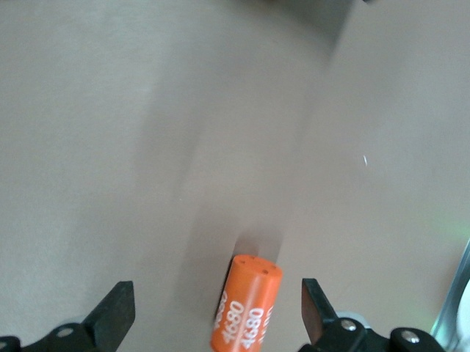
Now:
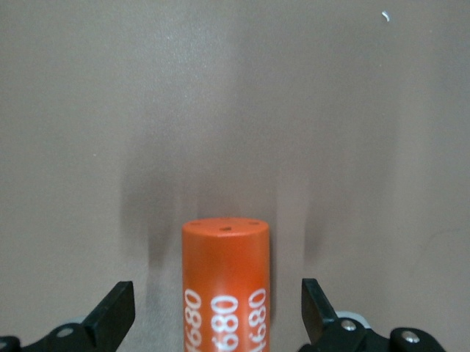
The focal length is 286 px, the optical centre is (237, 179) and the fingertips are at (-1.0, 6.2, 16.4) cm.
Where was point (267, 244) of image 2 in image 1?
[282, 281]
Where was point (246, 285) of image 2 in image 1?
[268, 303]
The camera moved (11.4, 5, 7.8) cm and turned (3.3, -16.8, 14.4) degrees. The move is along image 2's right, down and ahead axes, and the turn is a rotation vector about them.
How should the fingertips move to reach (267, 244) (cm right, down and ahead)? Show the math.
Match in image 1: (282, 281)
Lens distortion: small
With the camera's turn undone = (282, 281) rotated by (-3.3, 16.8, -14.4) degrees = (407, 285)
Shift in x = 407 - 267 = 140 px
Pixels from centre = 407 - 237 = 170 px
Depth = (focal length * move right - pixels from centre * move ahead) / shift = (286 * 11.4 - 170 * 7.8) / 140 = (3260.4 - 1326) / 140 = 1934.4 / 140 = 13.8 cm
Right of the camera = (x - centre x) * depth / focal length = (267 - 237) * 13.8 / 286 = 1.4 cm
Down from the camera = (y - centre y) * depth / focal length = (244 - 179) * 13.8 / 286 = 3.1 cm
From the fingertips = (right, down, depth) - fingertips = (1.4, 3.1, 13.8) - (-1.0, 6.2, 16.4) = (2.4, -3.1, -2.6) cm
If I closed now, would that point be between the fingertips? no
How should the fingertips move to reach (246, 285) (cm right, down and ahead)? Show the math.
Match in image 1: (268, 303)
Lens distortion: small
With the camera's turn undone = (268, 303) rotated by (-3.3, 16.8, -14.4) degrees = (397, 312)
Shift in x = 397 - 246 = 151 px
Pixels from centre = 397 - 237 = 160 px
Depth = (focal length * move right - pixels from centre * move ahead) / shift = (286 * 11.4 - 160 * 7.8) / 151 = (3260.4 - 1248) / 151 = 2012.4 / 151 = 13.3 cm
Right of the camera = (x - centre x) * depth / focal length = (246 - 237) * 13.3 / 286 = 0.4 cm
Down from the camera = (y - centre y) * depth / focal length = (285 - 179) * 13.3 / 286 = 4.9 cm
From the fingertips = (right, down, depth) - fingertips = (0.4, 4.9, 13.3) - (-1.0, 6.2, 16.4) = (1.4, -1.3, -3.1) cm
If I closed now, would that point be between the fingertips? maybe
